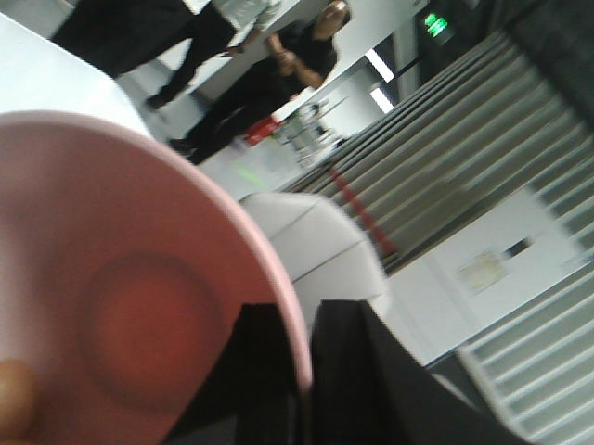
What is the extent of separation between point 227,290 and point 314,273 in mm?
985

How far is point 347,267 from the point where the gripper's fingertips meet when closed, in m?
1.010

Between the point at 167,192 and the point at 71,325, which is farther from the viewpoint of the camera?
the point at 71,325

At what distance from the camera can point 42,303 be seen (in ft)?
0.473

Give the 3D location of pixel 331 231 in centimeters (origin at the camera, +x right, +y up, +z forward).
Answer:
(9.3, -4.9, 113.1)

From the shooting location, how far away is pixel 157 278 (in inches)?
5.66

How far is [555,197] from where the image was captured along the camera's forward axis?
2.778 meters

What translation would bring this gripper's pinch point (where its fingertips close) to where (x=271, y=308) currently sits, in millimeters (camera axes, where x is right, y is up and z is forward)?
(-8, 9, -9)

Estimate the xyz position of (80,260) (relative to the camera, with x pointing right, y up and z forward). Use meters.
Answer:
(-0.066, -0.015, 0.143)

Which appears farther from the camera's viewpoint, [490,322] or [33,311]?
[490,322]

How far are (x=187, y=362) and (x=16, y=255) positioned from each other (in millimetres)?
60

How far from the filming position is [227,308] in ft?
0.465

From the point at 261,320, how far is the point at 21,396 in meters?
0.093

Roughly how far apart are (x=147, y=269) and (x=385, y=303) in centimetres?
99.7

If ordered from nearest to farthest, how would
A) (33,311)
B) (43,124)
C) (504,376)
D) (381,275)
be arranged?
(43,124) < (33,311) < (381,275) < (504,376)

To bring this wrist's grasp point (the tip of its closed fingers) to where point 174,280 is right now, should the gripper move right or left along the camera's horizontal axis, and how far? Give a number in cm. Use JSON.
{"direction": "left", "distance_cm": 4.0}

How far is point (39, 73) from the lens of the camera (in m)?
0.561

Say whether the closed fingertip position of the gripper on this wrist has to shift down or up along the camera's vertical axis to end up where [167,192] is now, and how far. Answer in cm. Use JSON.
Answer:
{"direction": "up", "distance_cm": 3.7}

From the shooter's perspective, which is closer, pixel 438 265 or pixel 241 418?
pixel 241 418

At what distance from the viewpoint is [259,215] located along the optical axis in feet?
3.478

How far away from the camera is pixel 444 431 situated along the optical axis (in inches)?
2.63

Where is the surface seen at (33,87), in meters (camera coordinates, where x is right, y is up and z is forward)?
(-0.297, 0.142, 0.526)

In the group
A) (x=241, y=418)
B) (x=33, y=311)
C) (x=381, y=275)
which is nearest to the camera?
(x=241, y=418)

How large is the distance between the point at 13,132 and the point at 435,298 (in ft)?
8.651

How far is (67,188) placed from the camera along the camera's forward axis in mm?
126

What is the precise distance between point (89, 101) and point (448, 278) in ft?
7.490

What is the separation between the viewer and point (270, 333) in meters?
0.096
